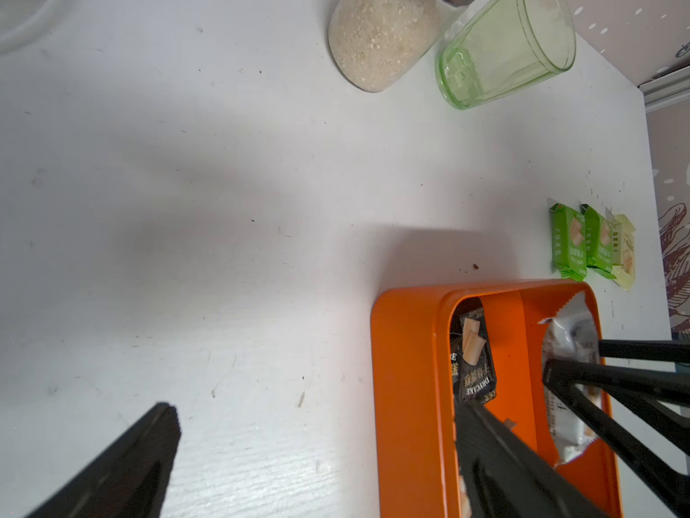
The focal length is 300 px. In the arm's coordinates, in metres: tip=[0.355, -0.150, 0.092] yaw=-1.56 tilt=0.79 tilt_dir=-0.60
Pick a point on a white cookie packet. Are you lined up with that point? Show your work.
White cookie packet: at (569, 347)
Spot straight below the gripper: (245, 364)
Offset right in the image ~ 0.184 m
Offset up in the image ~ 0.002 m
Image right, in the arm's axes = (cos(yaw), sin(yaw)) = (cos(-1.56), sin(-1.56)) = (0.011, -1.000)
Image up, in the arm's axes = (-sin(yaw), cos(yaw)) = (1.000, 0.011)
Move = offset right * image right + offset up * image up = 0.184 * (0.011, -1.000) + 0.002 * (1.000, 0.011) = (0.004, -0.184) m
New position = tip + move = (0.355, -0.150) + (0.004, -0.184) = (0.359, -0.334) m
Distance to move = sqrt(0.004**2 + (-0.184)**2) = 0.184 m
Lined up (within 0.02 m)? 0.184 >= 0.02, so no
